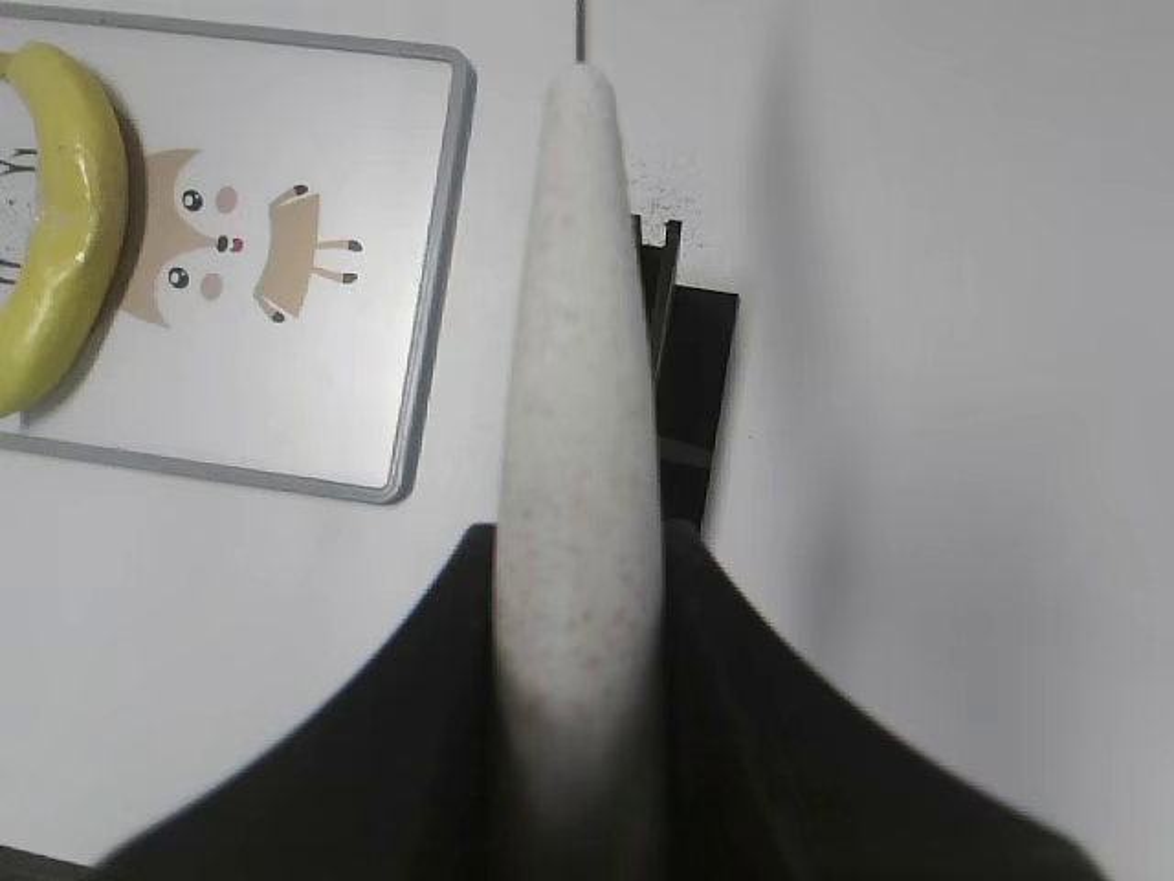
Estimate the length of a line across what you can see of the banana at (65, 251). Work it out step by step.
True size: about 15.0 cm
Opposite edges: (65, 54), (65, 373)
Size in the image = 373 - 54 = 319 px
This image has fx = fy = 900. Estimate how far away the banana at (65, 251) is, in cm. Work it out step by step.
Depth = focal length * true size / size in the image = 900 * 15.0 / 319 = 42.3 cm
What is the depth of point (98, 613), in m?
0.44
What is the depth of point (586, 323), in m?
0.10
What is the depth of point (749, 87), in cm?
43.0
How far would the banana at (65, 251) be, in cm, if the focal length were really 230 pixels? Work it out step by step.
Depth = focal length * true size / size in the image = 230 * 15.0 / 319 = 10.8 cm
